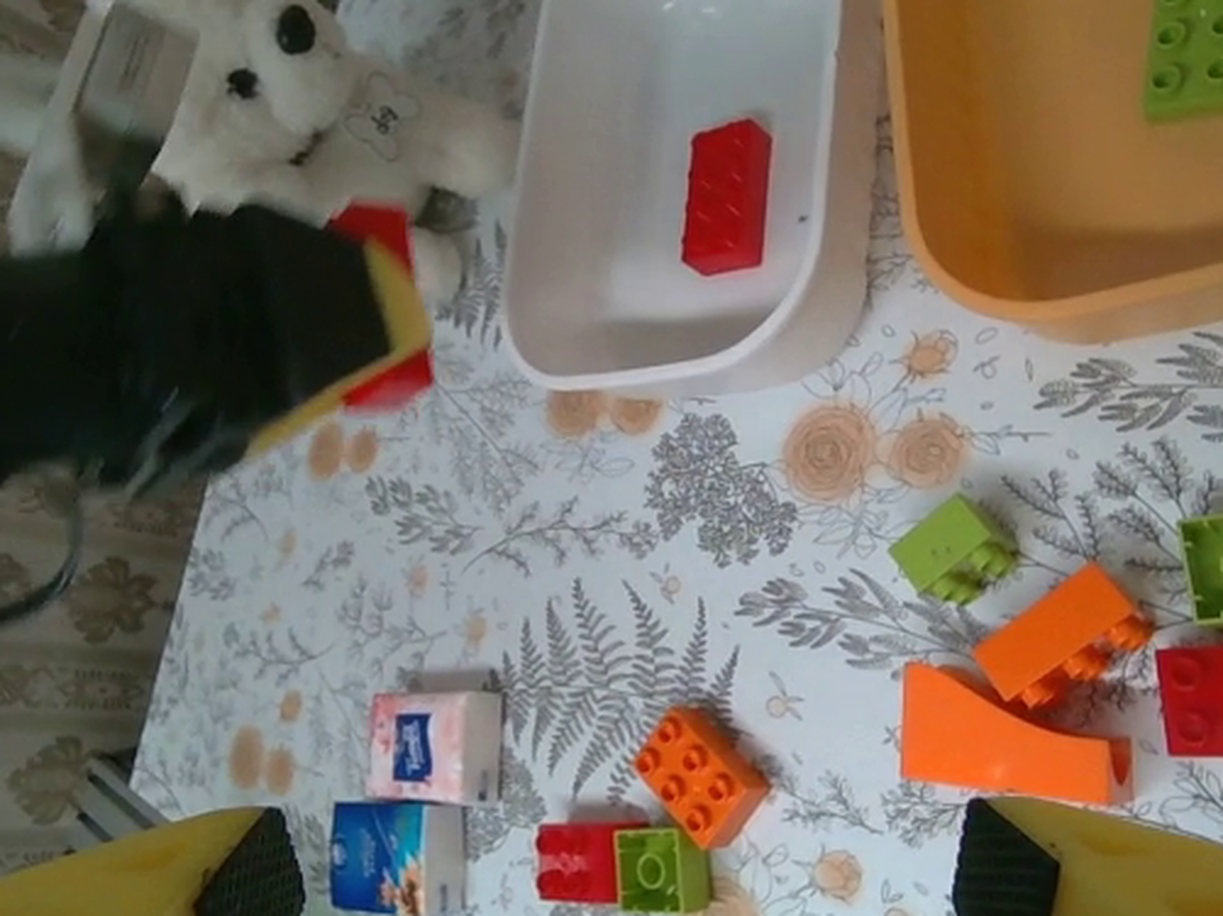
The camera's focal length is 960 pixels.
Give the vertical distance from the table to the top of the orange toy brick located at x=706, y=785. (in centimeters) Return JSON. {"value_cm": 2.3}
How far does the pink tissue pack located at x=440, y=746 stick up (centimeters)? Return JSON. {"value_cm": 2.9}
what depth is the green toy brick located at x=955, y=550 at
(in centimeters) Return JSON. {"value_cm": 31.6}
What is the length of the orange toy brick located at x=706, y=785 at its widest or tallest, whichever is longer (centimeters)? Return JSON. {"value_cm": 5.0}
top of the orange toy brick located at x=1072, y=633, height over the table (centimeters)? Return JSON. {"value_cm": 3.2}
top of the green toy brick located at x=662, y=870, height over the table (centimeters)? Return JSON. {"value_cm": 2.3}
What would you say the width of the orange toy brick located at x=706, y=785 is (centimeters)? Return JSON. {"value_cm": 3.5}
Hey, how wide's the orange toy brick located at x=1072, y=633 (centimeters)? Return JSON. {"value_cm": 2.8}
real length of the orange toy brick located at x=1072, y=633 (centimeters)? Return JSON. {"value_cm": 4.7}
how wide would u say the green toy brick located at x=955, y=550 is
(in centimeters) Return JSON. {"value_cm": 3.2}
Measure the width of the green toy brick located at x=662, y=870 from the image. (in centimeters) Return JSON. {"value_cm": 3.8}
